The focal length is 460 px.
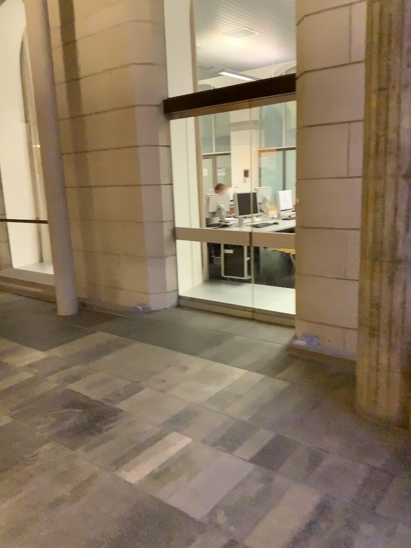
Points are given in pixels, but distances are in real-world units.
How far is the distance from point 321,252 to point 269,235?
0.73 m

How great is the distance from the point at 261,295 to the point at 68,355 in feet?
6.78

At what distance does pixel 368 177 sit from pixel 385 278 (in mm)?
533

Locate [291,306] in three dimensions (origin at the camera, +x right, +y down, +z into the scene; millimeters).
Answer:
(851, 375, 4480)

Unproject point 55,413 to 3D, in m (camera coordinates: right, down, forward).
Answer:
(-0.92, 0.90, 2.81)

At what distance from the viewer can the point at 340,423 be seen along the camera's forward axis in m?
2.56

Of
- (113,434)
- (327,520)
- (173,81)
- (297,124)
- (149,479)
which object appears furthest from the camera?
(173,81)

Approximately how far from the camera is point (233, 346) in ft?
12.4

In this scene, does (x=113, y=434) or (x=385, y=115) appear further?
(x=113, y=434)

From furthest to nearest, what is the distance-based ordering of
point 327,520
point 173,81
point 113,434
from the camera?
point 173,81
point 113,434
point 327,520

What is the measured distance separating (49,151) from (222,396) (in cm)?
317

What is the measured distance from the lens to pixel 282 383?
10.2ft

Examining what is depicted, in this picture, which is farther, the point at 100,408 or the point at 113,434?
the point at 100,408

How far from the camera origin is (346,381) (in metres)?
3.10

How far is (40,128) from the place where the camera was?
183 inches

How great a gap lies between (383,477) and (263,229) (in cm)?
258

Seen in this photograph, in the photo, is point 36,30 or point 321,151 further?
point 36,30

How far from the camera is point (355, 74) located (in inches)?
125

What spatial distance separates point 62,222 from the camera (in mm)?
4812

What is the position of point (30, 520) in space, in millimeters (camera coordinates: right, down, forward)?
(-739, 1067, 1927)

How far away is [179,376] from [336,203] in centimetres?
175

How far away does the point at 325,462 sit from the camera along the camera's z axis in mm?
2221

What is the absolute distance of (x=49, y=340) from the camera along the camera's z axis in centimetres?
411
